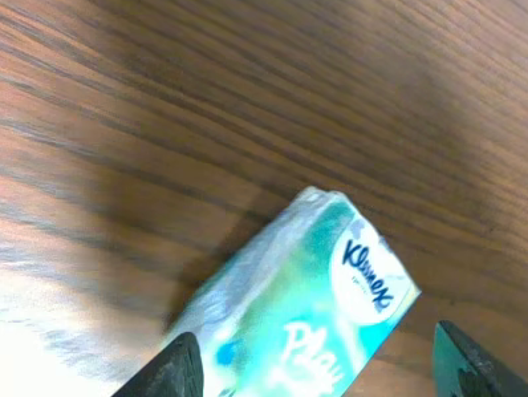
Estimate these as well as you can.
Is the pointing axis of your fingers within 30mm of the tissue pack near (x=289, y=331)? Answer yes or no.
Yes
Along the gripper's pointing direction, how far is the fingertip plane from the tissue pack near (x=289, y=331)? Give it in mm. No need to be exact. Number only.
27
